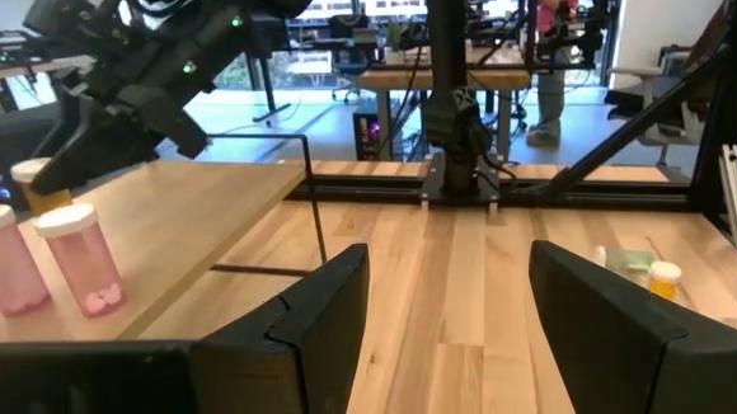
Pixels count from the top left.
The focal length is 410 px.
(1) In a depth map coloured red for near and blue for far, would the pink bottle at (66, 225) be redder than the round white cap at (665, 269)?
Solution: yes
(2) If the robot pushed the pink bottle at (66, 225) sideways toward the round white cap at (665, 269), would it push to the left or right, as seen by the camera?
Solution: right
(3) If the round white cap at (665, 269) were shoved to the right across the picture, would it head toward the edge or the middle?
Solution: the edge
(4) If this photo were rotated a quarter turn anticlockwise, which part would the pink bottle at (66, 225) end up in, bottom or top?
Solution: bottom
